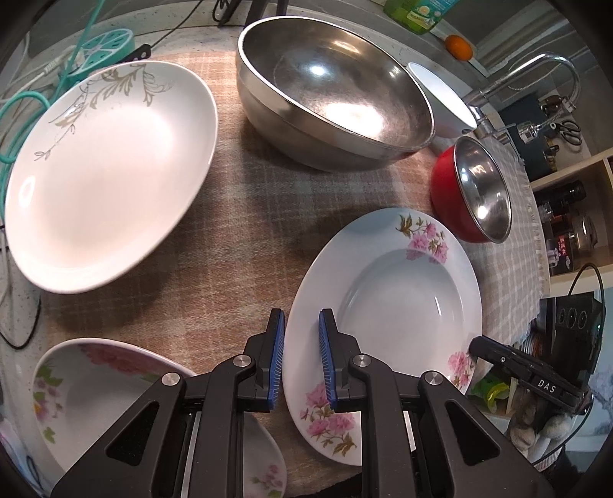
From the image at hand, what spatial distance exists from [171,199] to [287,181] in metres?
0.080

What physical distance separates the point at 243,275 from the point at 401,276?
0.113 metres

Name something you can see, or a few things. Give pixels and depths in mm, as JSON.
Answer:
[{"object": "plaid-clothed bench", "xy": [236, 236], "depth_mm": 142}]

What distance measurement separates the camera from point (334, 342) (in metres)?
0.092

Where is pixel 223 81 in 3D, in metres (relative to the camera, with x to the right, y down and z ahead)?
(-0.070, -0.154, 0.160)

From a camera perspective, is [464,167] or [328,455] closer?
[328,455]

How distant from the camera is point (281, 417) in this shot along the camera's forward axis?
0.133 m

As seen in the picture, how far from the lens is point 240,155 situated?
152mm

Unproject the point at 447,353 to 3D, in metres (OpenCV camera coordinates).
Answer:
(0.132, 0.089, 0.171)

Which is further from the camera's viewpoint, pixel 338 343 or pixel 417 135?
pixel 417 135

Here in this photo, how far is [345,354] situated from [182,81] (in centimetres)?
20.0

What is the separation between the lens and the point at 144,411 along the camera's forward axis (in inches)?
1.92

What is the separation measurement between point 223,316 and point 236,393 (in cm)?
7.6

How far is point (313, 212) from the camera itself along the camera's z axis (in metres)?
0.163

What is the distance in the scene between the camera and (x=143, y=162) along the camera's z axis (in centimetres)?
12.8

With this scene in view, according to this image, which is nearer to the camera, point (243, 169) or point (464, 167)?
point (243, 169)

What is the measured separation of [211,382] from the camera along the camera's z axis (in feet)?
0.212

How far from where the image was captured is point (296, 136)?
0.112m
